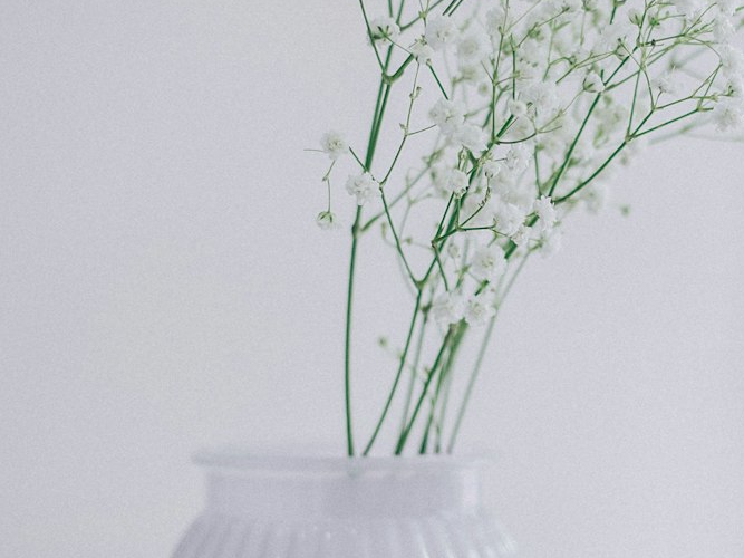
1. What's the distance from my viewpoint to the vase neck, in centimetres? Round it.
approx. 73 centimetres
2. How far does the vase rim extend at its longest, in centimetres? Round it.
approx. 9 centimetres
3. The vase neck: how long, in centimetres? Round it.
approx. 8 centimetres
